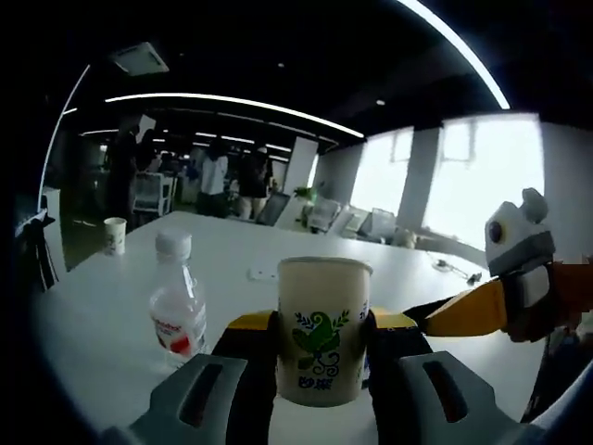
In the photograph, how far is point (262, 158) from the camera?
8.245 feet

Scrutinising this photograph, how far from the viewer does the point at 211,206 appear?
2.47 meters

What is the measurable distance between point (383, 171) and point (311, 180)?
8.478 ft

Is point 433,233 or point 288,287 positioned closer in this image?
point 288,287

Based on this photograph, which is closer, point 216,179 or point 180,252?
point 180,252

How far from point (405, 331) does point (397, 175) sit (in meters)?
3.66

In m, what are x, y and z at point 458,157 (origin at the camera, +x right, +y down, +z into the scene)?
(2.013, -1.007, 2.110)

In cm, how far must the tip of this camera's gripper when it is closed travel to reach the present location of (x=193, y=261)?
44.5

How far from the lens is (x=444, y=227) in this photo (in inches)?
88.88

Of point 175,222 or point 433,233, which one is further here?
point 433,233

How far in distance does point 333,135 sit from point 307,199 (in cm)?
271.1

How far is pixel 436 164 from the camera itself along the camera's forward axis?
245.8 centimetres

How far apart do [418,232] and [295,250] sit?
97.54 inches

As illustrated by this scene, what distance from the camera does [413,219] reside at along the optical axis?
276.3 cm

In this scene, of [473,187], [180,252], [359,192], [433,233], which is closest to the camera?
[180,252]

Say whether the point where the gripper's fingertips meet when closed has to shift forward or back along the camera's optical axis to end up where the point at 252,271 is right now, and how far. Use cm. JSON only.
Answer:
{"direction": "forward", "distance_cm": 36.6}

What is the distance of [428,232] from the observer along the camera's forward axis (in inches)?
96.77

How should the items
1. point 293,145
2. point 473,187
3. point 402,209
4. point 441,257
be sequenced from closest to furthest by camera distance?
point 441,257 → point 473,187 → point 402,209 → point 293,145

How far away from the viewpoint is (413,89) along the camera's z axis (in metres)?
2.09

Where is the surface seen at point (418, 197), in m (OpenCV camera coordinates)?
(1.594, -0.488, 2.739)

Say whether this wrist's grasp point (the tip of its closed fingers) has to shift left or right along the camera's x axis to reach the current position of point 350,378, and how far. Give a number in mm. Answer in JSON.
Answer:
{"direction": "right", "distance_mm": 23}

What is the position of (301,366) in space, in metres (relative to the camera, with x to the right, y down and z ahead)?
(-0.007, 0.072, 0.084)

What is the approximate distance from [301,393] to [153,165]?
11.682 feet

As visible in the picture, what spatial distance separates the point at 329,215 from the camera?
3.37 m

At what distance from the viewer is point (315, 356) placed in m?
0.08

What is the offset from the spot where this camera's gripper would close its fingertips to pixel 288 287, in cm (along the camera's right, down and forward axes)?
(-1.1, -2.0, -2.8)

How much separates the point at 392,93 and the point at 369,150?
6.050ft
